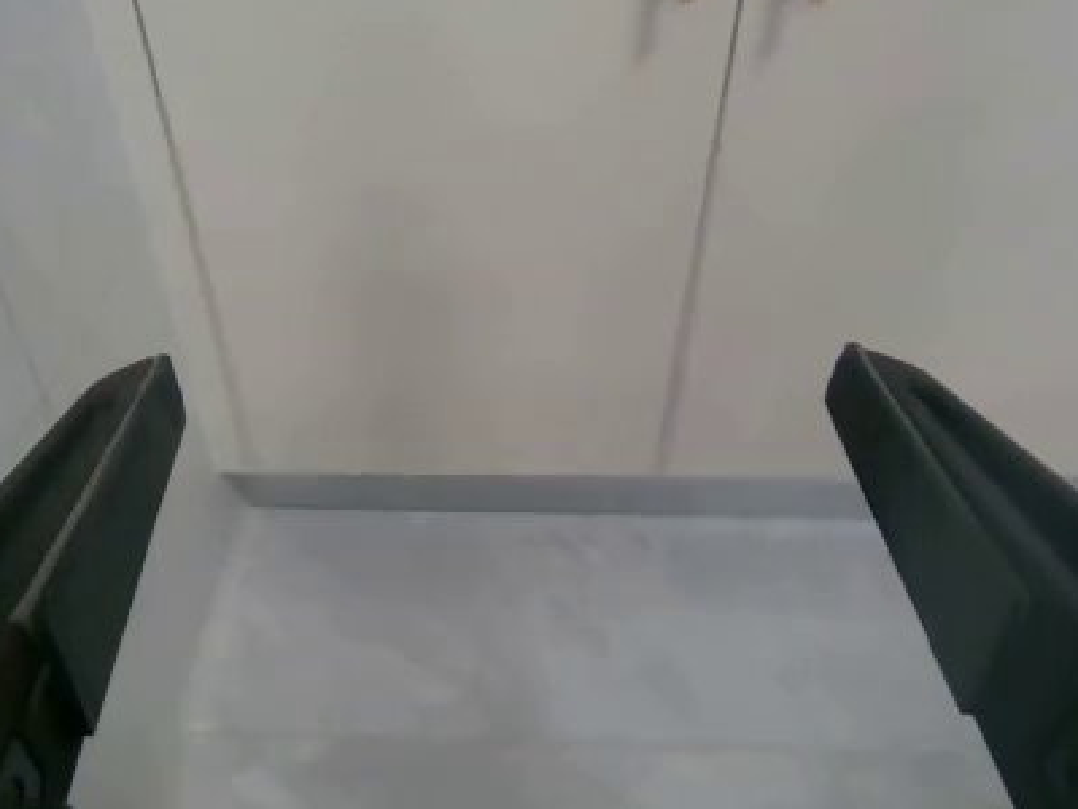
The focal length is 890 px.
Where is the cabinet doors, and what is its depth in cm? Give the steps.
Pixel: (448, 168)
Endpoints: (181, 199), (702, 199)
Apparent size = 702 − 181 = 521 px
True size ≈ 34.0 cm
Depth = focal length × true size ÷ apparent size = 890 × 34.0 ÷ 521 = 58.1 cm
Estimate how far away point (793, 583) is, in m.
0.835
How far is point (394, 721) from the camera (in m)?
0.759
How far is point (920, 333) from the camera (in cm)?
63.6
